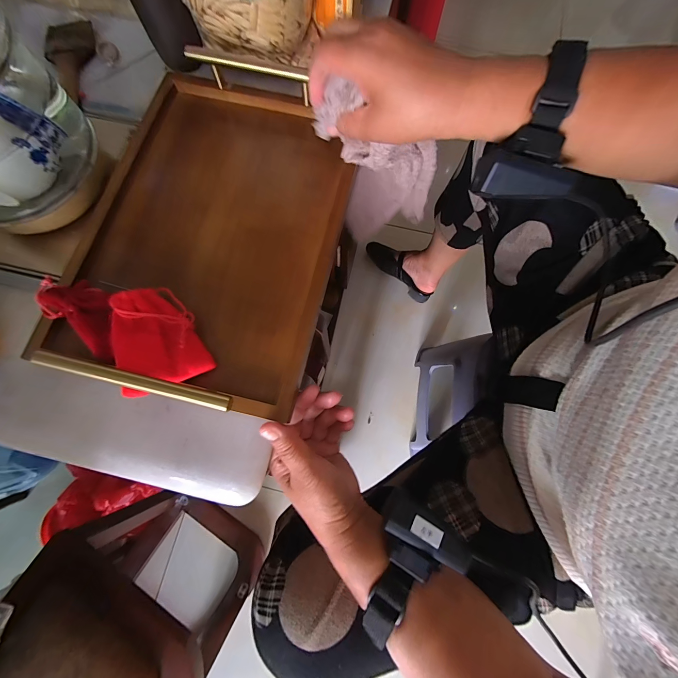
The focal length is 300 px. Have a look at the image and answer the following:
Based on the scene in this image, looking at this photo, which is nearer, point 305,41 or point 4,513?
point 305,41

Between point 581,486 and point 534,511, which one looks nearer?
point 581,486

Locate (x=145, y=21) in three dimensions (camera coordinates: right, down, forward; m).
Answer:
(-0.200, -0.328, 0.309)

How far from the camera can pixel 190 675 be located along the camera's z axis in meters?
0.365

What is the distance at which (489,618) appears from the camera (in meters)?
0.238

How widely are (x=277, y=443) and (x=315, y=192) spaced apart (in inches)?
9.46

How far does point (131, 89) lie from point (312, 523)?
1.680 ft

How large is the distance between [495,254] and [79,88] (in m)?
0.568

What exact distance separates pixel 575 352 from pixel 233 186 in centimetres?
37.3

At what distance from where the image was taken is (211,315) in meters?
0.268

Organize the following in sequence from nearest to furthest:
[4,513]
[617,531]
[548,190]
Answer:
[617,531]
[548,190]
[4,513]

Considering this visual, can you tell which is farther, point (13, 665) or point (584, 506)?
point (13, 665)

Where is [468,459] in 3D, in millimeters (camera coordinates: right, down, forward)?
(157, 146, 362)

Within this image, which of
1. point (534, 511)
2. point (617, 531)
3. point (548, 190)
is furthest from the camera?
point (534, 511)

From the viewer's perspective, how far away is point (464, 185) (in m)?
0.522

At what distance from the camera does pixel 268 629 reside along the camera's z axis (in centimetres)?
26.6

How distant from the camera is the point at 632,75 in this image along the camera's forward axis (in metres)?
0.199

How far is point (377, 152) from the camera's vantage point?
280mm

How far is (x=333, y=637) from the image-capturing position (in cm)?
25.0

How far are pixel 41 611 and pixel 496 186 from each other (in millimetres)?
680

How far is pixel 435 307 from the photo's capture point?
825 mm

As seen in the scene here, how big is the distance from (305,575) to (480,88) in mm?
426

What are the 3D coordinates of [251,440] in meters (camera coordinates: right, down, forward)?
(-0.077, 0.089, 0.263)
